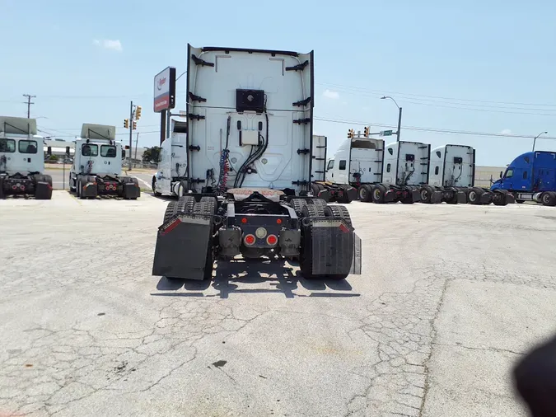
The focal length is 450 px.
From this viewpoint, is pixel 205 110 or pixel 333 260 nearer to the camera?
pixel 333 260

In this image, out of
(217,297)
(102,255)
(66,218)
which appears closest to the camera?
(217,297)

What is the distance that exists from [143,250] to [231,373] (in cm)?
566

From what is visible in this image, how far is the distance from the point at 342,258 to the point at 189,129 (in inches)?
155

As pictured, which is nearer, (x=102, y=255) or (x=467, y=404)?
(x=467, y=404)

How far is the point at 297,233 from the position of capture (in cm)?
666

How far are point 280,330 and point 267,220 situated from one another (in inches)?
89.3

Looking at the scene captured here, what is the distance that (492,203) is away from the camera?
104ft

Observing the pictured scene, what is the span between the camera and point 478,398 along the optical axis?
3457mm

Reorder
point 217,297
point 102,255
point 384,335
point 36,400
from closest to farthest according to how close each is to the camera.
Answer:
point 36,400
point 384,335
point 217,297
point 102,255

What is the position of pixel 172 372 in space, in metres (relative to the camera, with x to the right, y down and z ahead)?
(-0.88, 1.36, 3.71)

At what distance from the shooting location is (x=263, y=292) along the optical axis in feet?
20.3

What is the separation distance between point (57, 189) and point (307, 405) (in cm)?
2966

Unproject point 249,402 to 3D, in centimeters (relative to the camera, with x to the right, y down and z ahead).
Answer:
(-21, 143, 329)

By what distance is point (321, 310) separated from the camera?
5504mm

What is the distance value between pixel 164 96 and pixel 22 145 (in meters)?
25.5

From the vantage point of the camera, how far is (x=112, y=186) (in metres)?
22.7

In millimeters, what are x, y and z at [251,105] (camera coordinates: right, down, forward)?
(-510, -2001, 8641)

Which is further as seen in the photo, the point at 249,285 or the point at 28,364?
the point at 249,285

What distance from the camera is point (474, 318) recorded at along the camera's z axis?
5391 mm

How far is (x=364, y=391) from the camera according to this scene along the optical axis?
352 cm

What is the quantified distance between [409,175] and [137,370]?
2681 cm

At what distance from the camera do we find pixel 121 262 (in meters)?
7.77
